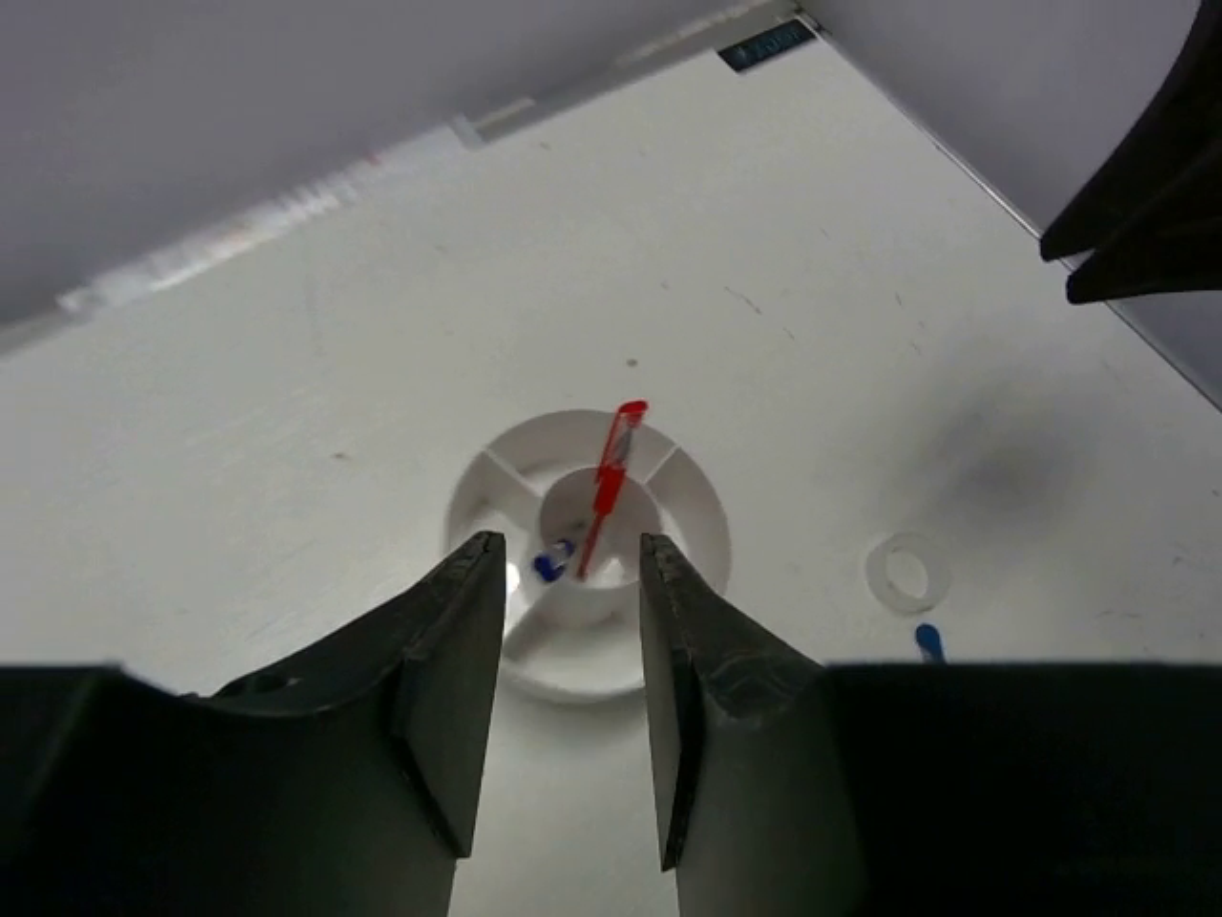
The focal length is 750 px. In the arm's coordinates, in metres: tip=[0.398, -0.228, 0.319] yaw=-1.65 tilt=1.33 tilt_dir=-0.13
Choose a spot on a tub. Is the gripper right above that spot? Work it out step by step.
Tub: at (699, 501)
Spot straight below the gripper: (490, 725)
Gap right in the picture ≈ 0.103 m
Gap up in the picture ≈ 0.109 m
Picture right, in the arm's axes = (cos(yaw), sin(yaw)) = (cos(-1.65), sin(-1.65)) = (-0.079, -0.997)
Picture up, in the arm's axes = (-sin(yaw), cos(yaw)) = (0.997, -0.079)
Move = gap right × picture right + gap up × picture up = 0.103 × (-0.079, -0.997) + 0.109 × (0.997, -0.079) = (0.101, -0.111) m
New position = tip + move = (0.398, -0.228) + (0.101, -0.111) = (0.499, -0.339) m
Length of the move = √(0.101² + (-0.111)²) = 0.150 m
Lined up (within 0.02 m)? 0.150 ≥ 0.02, so no
